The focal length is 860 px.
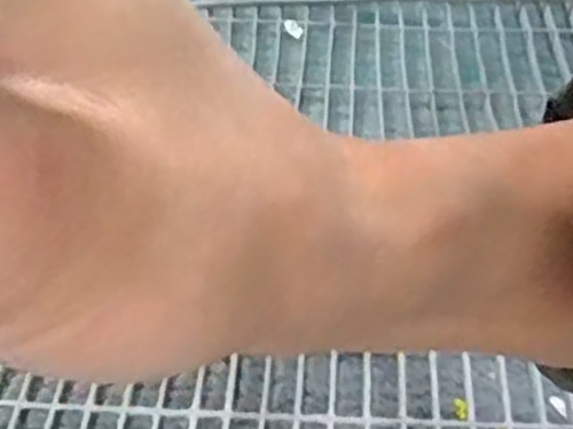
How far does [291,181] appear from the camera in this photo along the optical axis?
12.3 centimetres

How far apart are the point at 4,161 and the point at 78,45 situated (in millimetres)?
23

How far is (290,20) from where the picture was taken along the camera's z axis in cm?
150.6

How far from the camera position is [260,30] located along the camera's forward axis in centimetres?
148.9

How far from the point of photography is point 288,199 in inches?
4.75

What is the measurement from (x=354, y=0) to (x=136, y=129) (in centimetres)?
149.4

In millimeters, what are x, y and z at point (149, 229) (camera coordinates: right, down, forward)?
(-16, 2, 102)

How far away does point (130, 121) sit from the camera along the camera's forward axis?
105mm

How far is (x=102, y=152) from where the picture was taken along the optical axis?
100 mm

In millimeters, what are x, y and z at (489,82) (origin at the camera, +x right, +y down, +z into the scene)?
(341, -221, 1428)

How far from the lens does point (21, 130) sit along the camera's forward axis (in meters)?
0.094

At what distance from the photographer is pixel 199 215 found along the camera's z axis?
0.107m

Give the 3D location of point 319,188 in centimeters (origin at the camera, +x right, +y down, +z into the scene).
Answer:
(0.5, -0.4, 12.9)

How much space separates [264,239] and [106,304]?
0.025 m

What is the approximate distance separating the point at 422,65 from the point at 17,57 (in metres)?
1.373

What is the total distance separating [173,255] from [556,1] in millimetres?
1601

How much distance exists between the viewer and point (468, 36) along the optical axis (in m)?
1.510
